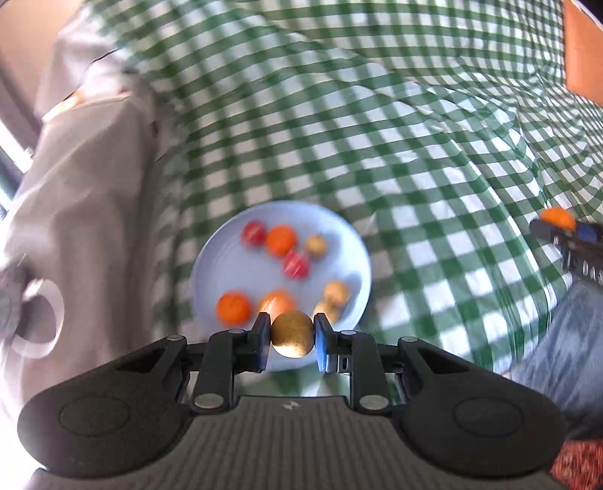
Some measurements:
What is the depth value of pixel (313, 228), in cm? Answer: 33.4 cm
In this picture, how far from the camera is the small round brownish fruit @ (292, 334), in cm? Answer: 13.0 cm
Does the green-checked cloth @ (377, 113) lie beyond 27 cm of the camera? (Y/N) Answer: Y
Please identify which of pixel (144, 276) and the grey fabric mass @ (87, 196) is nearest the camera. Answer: The grey fabric mass @ (87, 196)
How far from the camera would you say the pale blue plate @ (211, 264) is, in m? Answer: 0.318 m
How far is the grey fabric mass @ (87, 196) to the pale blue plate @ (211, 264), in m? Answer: 0.173 m
